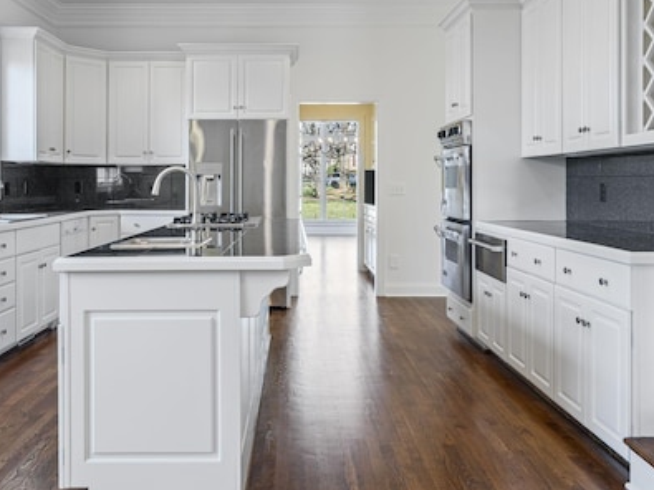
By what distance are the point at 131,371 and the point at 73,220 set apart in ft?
11.6

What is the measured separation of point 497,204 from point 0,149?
403cm

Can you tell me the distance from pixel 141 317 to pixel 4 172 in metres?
3.95

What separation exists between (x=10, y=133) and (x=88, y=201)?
1296 mm

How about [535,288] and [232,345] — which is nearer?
[232,345]

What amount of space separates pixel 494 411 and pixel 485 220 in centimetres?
155

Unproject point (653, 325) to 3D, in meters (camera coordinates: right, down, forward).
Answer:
(1.24, 0.30, 2.63)

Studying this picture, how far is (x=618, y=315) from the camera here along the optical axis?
2711mm

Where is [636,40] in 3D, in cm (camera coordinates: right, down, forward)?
(152, -101, 330)

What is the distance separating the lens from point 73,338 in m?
2.23

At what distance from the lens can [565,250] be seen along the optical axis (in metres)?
3.22

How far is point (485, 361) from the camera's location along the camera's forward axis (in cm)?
446

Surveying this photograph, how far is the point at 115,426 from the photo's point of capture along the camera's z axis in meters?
2.28

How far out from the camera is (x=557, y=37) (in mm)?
4055

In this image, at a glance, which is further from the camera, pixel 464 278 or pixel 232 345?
pixel 464 278

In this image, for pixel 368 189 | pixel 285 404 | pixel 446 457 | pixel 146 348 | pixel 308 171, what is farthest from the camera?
pixel 308 171

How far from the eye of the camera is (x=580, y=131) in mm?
3783

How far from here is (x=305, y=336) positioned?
5.07 metres

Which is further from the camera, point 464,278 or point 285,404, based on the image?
point 464,278

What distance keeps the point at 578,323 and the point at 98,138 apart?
4.87 metres

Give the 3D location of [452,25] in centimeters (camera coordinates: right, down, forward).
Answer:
(96, -169, 506)

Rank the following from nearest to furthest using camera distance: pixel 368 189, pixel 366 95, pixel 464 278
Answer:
pixel 464 278, pixel 366 95, pixel 368 189

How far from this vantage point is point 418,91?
682cm
